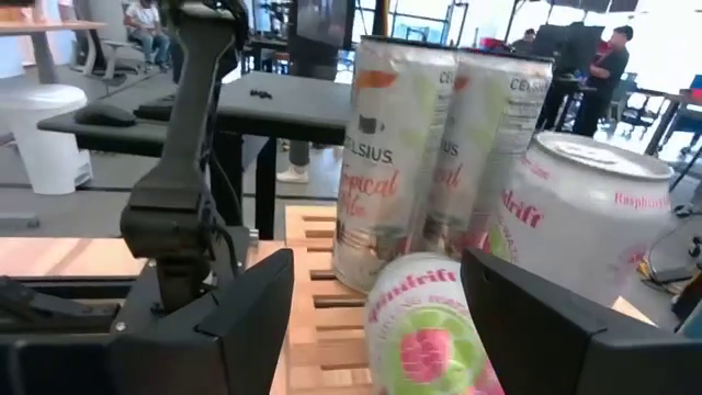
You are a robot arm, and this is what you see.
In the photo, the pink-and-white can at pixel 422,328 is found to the right of the gripper.
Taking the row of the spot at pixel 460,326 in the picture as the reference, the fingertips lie above it.
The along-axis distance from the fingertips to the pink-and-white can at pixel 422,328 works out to 1.1 centimeters.
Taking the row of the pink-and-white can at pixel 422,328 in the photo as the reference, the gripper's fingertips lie above it.
